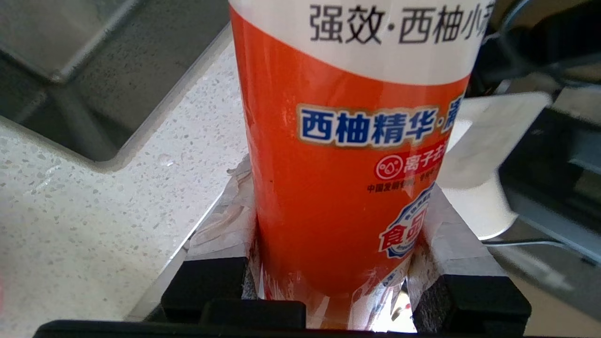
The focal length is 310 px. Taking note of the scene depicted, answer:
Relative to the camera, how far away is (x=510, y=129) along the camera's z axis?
266 mm

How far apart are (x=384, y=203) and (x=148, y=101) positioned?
1.393 ft

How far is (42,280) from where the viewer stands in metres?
0.233

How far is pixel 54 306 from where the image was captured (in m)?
0.246

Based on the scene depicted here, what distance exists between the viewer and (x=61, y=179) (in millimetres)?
218

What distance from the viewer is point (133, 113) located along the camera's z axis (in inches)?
15.86

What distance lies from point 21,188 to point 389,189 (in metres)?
0.248

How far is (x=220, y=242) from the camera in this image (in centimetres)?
8.9

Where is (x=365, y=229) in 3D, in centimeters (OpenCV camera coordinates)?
(1.6, 1.4, 7.3)

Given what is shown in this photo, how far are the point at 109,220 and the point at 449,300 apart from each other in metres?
0.266

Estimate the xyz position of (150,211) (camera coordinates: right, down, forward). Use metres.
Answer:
(-0.136, 0.036, 0.277)

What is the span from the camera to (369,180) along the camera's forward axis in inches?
2.54

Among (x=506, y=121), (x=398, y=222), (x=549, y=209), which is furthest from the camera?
(x=506, y=121)

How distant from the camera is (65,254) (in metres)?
0.239

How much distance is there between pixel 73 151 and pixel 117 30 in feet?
0.748

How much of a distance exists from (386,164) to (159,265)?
304mm

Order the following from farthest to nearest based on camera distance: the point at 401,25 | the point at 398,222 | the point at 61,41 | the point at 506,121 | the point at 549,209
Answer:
the point at 61,41 > the point at 506,121 > the point at 549,209 > the point at 398,222 > the point at 401,25

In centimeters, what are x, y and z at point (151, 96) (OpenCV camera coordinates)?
(-20.3, -10.4, 41.6)

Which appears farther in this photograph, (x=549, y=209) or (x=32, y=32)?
(x=32, y=32)

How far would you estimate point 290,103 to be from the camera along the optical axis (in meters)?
0.060

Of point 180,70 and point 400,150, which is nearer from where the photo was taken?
point 400,150

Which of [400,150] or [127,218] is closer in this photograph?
[400,150]

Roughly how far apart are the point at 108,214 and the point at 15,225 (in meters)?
0.056
